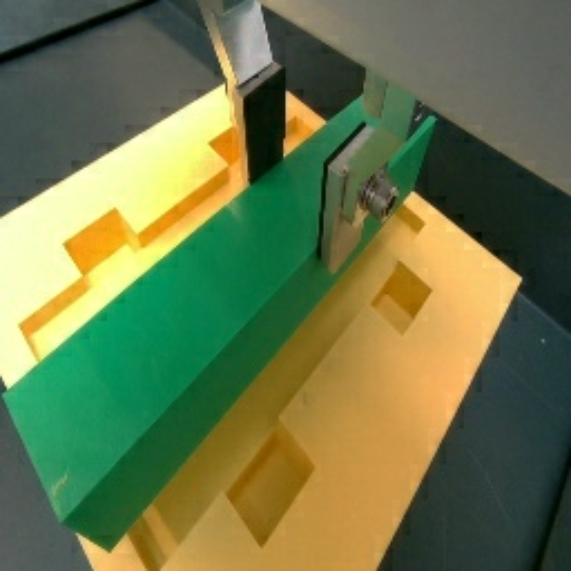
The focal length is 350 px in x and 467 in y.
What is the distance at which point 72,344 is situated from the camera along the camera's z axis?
0.108 meters

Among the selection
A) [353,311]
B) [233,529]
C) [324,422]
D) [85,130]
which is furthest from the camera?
[85,130]

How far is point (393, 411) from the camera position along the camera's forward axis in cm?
16.1

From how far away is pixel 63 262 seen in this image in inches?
7.27

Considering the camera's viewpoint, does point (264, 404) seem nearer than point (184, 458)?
No

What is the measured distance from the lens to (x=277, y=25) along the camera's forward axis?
13.44 inches

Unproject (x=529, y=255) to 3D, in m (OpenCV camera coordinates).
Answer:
(0.187, -0.017, 0.257)

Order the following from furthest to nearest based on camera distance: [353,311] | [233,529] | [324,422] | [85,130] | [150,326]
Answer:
[85,130]
[353,311]
[324,422]
[233,529]
[150,326]

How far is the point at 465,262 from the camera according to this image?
207 mm

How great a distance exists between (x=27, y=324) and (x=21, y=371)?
0.070 ft

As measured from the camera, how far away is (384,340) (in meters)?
0.179

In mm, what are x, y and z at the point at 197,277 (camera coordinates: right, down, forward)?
(-29, -2, 123)

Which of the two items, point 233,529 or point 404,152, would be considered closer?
point 233,529

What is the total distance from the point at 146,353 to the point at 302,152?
0.095 metres

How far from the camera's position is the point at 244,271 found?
0.413 ft

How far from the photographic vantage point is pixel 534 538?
19.1 centimetres

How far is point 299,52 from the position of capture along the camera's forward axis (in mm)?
334

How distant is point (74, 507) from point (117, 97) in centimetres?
33.1

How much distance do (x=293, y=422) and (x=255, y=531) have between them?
4.1cm

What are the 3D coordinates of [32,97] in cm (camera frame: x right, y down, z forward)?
(-23.7, -13.6, 33.1)

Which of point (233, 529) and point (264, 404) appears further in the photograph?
point (264, 404)

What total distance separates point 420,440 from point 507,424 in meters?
0.105

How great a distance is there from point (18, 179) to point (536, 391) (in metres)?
0.407
